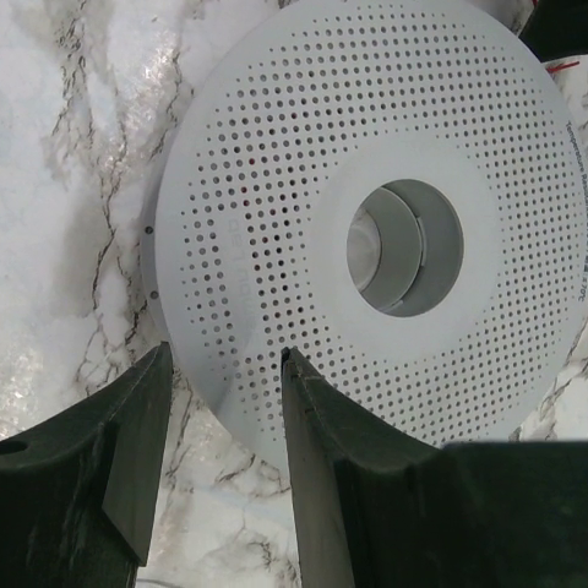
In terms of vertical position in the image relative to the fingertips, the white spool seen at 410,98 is further up.
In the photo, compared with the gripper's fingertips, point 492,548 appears lower.
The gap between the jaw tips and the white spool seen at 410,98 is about 12.3 cm.
